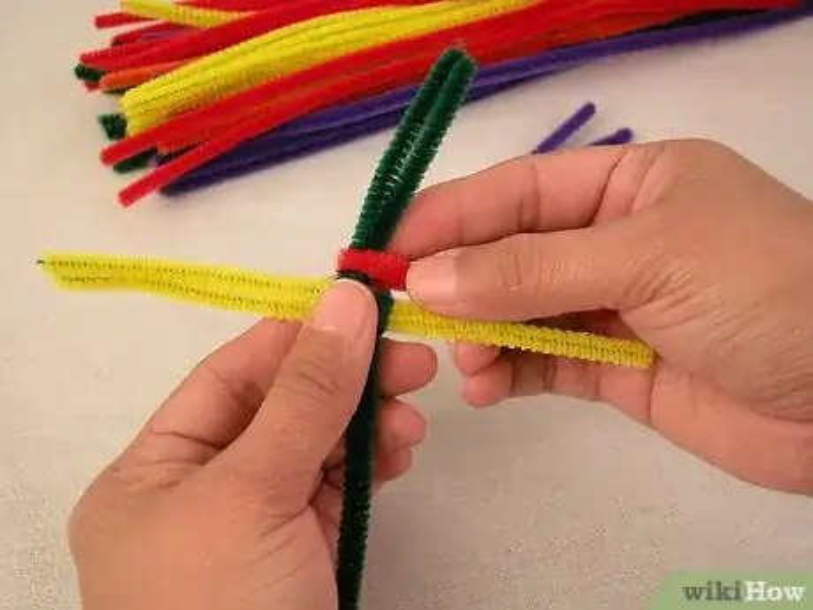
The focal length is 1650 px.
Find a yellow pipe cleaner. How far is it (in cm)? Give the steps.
Location: (304, 301)
Edges: (45, 259), (649, 354)
Size in the image = √((649 − 45)² + (354 − 259)²) = 611 px
Actual size ≈ 14.5 cm
Depth = focal length × actual size / size in the image = 1650 × 14.5 / 611 = 39.2 cm
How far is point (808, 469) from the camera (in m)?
0.42
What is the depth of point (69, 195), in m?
0.49
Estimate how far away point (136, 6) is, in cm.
50.2
